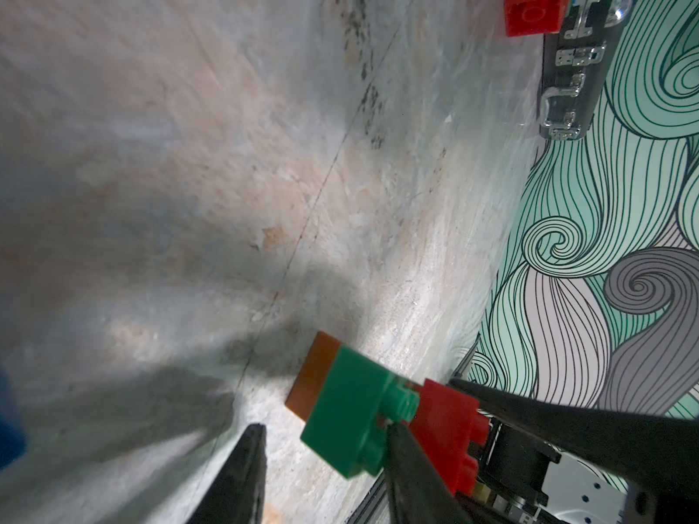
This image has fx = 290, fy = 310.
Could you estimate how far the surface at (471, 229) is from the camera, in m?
0.318 metres
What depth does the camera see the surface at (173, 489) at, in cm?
7.8 centimetres
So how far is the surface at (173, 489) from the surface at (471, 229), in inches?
12.2 inches
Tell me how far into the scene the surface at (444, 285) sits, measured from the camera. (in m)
0.286 metres
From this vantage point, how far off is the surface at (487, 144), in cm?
27.3 centimetres
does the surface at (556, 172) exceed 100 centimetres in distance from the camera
no
